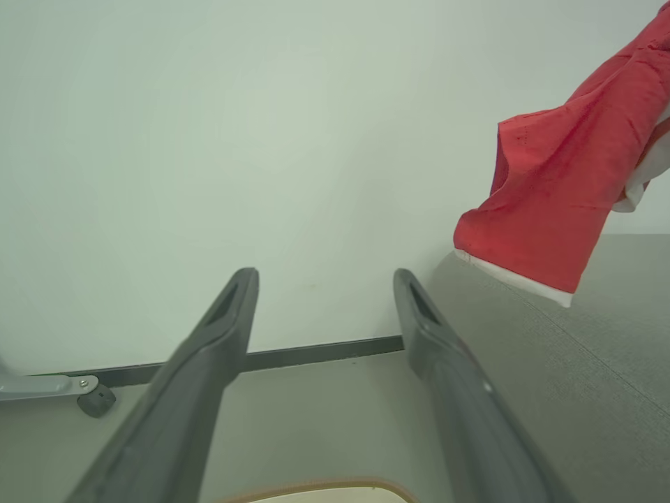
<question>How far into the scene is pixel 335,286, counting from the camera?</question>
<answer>74.6 centimetres.</answer>
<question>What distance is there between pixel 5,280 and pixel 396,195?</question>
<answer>73.3 centimetres.</answer>
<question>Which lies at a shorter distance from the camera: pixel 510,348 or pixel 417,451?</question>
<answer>Pixel 510,348.</answer>
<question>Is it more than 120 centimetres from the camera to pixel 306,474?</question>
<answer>No.</answer>
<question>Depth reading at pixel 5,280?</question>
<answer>54.9 centimetres.</answer>
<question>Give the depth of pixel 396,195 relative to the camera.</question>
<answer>69.5 centimetres.</answer>
